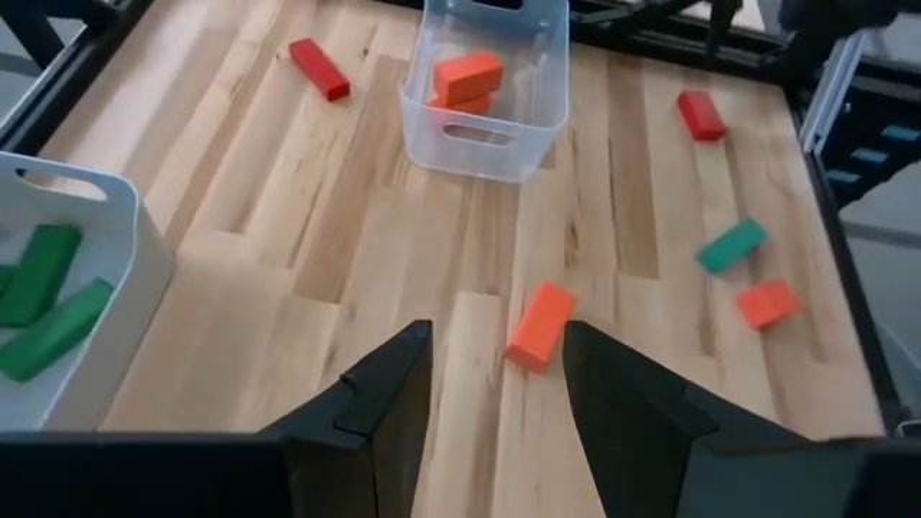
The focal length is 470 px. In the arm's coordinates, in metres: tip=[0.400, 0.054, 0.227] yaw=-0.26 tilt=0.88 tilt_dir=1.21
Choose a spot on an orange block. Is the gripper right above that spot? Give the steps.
Orange block: at (540, 324)
Going straight down, the gripper lands at: (436, 469)
Gap right in the image: about 0.071 m
Gap up in the image: about 0.095 m
Image right, in the arm's axes = (cos(yaw), sin(yaw)) = (cos(-0.26), sin(-0.26)) = (0.966, -0.257)
Image up, in the arm's axes = (-sin(yaw), cos(yaw)) = (0.257, 0.966)
Move = gap right * image right + gap up * image up = 0.071 * (0.966, -0.257) + 0.095 * (0.257, 0.966) = (0.093, 0.074) m
New position = tip + move = (0.400, 0.054) + (0.093, 0.074) = (0.493, 0.128) m
Distance to move = sqrt(0.093^2 + 0.074^2) = 0.119 m
Lined up (within 0.02 m)? 0.119 >= 0.02, so no
